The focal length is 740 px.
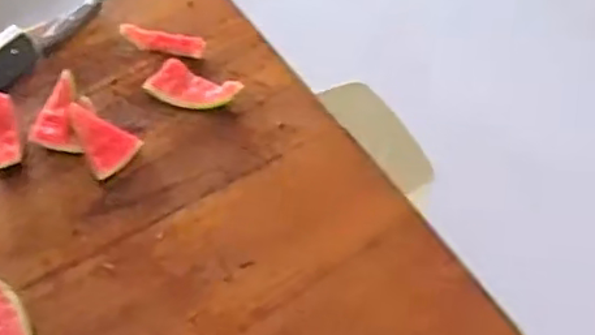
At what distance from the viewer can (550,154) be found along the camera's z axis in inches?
100.60

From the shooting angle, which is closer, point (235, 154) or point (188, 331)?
point (188, 331)

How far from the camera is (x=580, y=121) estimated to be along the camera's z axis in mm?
2452

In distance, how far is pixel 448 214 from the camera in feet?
9.481

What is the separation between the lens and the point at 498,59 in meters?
2.647

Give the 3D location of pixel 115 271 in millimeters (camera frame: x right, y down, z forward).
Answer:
(-204, 117, 821)

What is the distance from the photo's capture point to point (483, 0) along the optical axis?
2.607 metres

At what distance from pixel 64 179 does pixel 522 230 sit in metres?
2.074

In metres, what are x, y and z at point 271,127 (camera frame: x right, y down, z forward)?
(-0.034, -0.050, 0.926)

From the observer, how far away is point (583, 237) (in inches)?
98.37

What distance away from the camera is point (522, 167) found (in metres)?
2.648

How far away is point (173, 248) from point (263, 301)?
11.7cm

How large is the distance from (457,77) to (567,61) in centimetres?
46.8

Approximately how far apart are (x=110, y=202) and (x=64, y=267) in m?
0.095

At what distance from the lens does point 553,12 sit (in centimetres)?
240.2

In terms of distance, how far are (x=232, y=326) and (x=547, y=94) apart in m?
1.944

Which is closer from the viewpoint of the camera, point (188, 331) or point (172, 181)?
point (188, 331)

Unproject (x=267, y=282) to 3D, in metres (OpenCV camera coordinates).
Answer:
(-0.035, 0.123, 0.820)

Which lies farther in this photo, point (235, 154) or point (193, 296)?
point (235, 154)

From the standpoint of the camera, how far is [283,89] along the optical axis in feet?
3.150

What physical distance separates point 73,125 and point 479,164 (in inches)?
82.36
